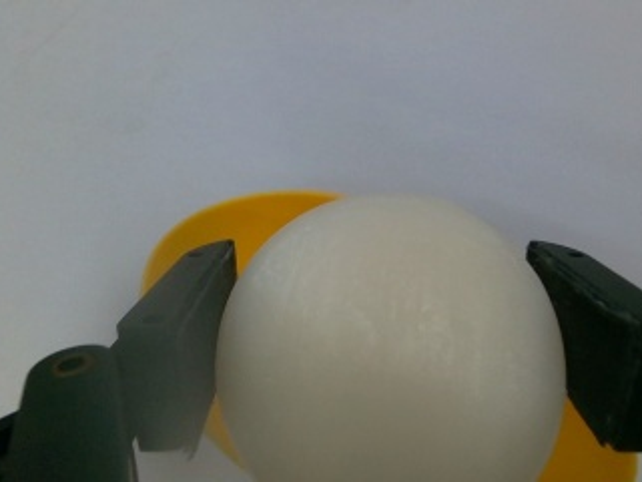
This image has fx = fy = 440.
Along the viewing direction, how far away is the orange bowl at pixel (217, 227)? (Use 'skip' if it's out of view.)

~11.9 centimeters

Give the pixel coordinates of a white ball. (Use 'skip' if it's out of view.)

(388, 342)

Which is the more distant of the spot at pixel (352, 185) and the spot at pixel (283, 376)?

the spot at pixel (352, 185)

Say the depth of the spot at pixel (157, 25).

~25.1 centimeters

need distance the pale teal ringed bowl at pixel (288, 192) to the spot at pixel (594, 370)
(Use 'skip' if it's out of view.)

skip

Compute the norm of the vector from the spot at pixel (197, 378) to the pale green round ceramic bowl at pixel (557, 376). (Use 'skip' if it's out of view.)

skip

